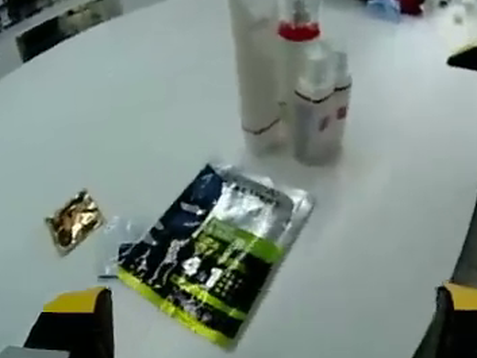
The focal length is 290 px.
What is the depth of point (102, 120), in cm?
37.7
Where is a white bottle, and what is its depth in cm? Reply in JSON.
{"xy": [314, 92], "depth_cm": 23.8}
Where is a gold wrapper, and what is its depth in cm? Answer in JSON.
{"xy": [70, 224], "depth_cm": 24.8}
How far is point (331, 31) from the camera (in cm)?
60.9
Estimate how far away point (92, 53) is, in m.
0.605
